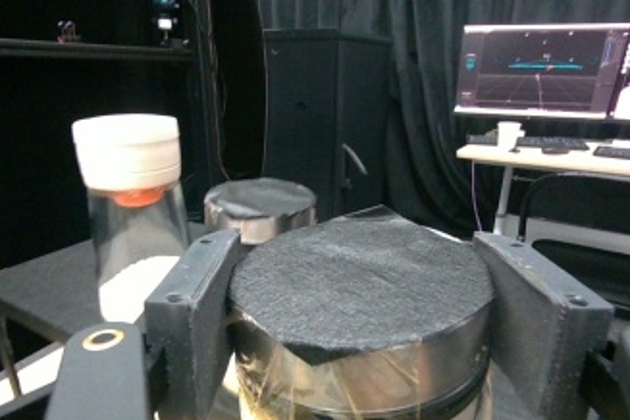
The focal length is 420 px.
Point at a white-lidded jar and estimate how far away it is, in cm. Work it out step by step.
Pixel: (128, 147)
Edge pixels: (90, 222), (183, 207)
Size in the image = √((183 - 90)² + (222 - 207)²) = 94 px
True size ≈ 5.4 cm
Depth = focal length × true size / size in the image = 420 × 5.4 / 94 = 24.1 cm
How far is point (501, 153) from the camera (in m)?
1.522
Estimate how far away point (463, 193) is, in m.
2.191
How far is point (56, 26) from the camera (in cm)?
114.0
